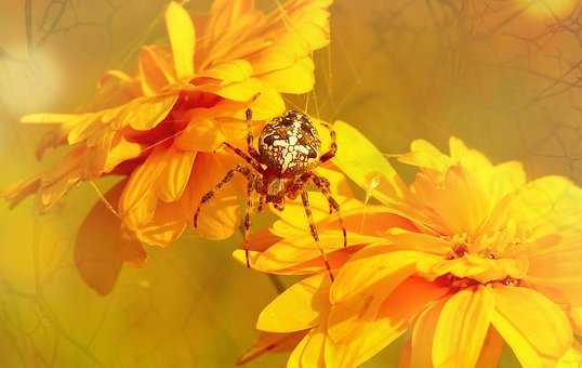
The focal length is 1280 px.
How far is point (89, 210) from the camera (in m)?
0.216
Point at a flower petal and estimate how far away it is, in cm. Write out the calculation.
Location: (104, 246)
Edge pixels: (100, 293), (118, 183)
Apparent span = √((118 - 100)² + (293 - 183)²) = 111 px
Real span ≈ 1.9 cm
Distance = focal length × real span / apparent span = 1280 × 1.9 / 111 = 21.9 cm
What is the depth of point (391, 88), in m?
0.213
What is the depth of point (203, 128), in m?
0.207
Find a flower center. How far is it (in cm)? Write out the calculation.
Location: (483, 260)
Edge pixels: (434, 267), (525, 257)
Apparent span = √((525 - 434)² + (267 - 257)²) = 92 px
Real span ≈ 1.4 cm
Distance = focal length × real span / apparent span = 1280 × 1.4 / 92 = 19.5 cm
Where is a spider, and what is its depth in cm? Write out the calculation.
Location: (282, 170)
Edge pixels: (248, 265), (291, 112)
Apparent span = √((291 - 248)² + (265 - 112)²) = 159 px
Real span ≈ 2.5 cm
Distance = focal length × real span / apparent span = 1280 × 2.5 / 159 = 20.1 cm
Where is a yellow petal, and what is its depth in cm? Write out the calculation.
Location: (306, 249)
Edge pixels: (256, 261), (381, 238)
Apparent span = √((381 - 256)² + (261 - 238)²) = 127 px
Real span ≈ 2.0 cm
Distance = focal length × real span / apparent span = 1280 × 2.0 / 127 = 20.2 cm
